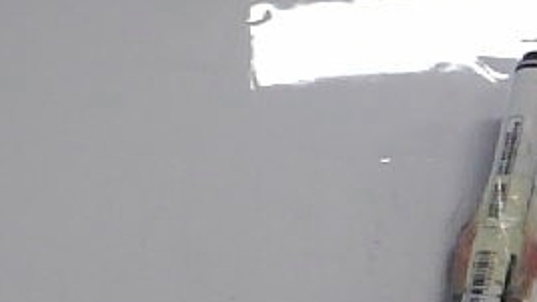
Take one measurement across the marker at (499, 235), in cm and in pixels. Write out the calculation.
Actual span: about 2.4 cm
Opposite edges: (463, 231), (534, 239)
Span in the image = sqrt((534 - 463)^2 + (239 - 231)^2) = 71 px
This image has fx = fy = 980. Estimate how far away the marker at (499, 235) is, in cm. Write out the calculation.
Distance = focal length * actual span / span in the image = 980 * 2.4 / 71 = 33.1 cm
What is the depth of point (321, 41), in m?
0.383
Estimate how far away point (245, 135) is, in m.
0.369
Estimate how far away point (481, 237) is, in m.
0.338
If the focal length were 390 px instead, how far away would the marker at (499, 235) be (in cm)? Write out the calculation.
Distance = focal length * actual span / span in the image = 390 * 2.4 / 71 = 13.2 cm
